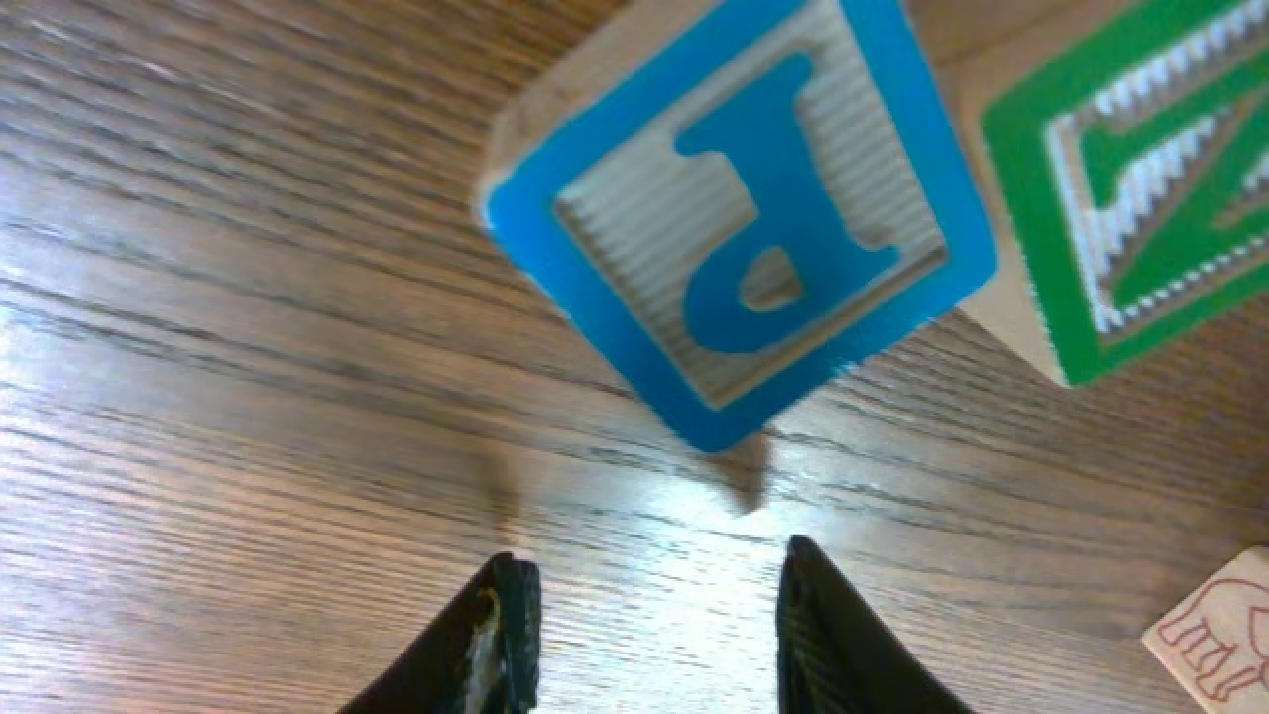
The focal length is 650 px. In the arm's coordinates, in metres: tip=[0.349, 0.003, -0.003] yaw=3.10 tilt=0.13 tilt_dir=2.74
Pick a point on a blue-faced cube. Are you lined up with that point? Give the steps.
Blue-faced cube: at (728, 197)
Where the gripper would land: (621, 542)
Gap right in the picture ≈ 0.003 m
Gap up in the picture ≈ 0.064 m
Picture right, in the arm's axes = (cos(yaw), sin(yaw)) = (cos(3.10), sin(3.10)) = (-0.999, 0.042)
Picture up, in the arm's axes = (-sin(yaw), cos(yaw)) = (-0.042, -0.999)
Move = gap right × picture right + gap up × picture up = 0.003 × (-0.999, 0.042) + 0.064 × (-0.042, -0.999) = (-0.006, -0.064) m
Target = tip + move = (0.349, 0.003) + (-0.006, -0.064) = (0.343, -0.061) m
Length of the move = √((-0.006)² + (-0.064)²) = 0.064 m
Lined up (within 0.02 m)? 0.064 ≥ 0.02, so no
